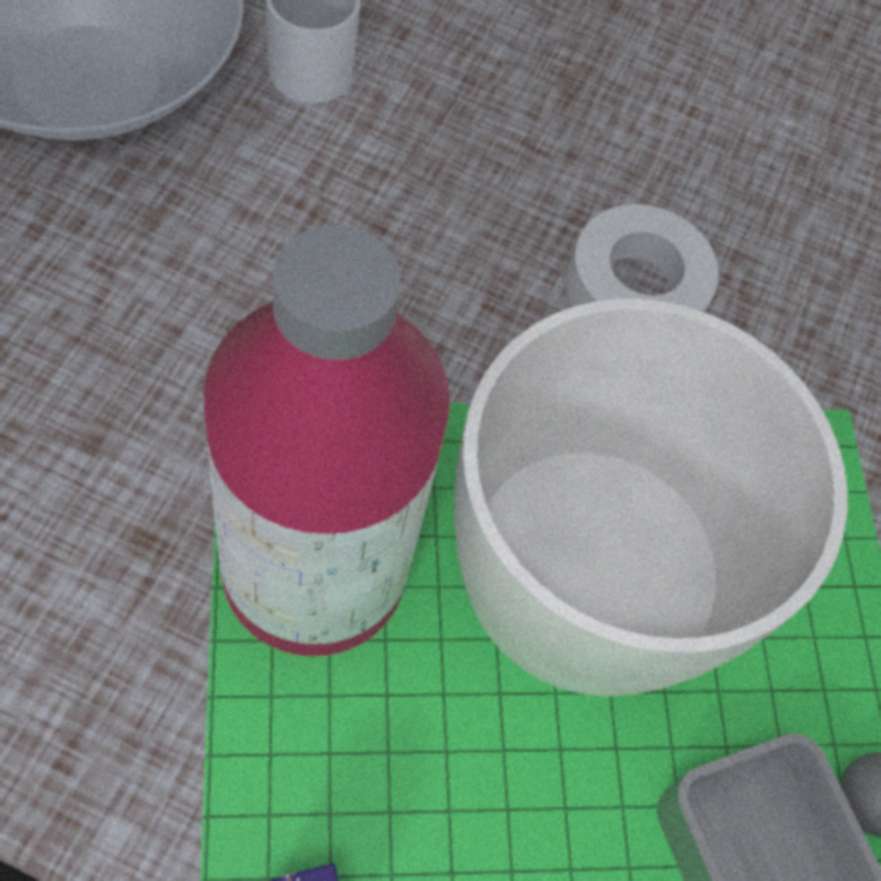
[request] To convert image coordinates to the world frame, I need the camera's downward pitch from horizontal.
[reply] Approximately 62°.
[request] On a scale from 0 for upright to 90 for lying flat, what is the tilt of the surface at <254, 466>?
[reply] Approximately 29°.
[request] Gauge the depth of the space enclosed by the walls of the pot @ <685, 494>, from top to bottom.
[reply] Approximately 9 cm.
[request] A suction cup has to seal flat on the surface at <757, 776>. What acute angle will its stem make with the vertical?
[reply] Approximately 0°.
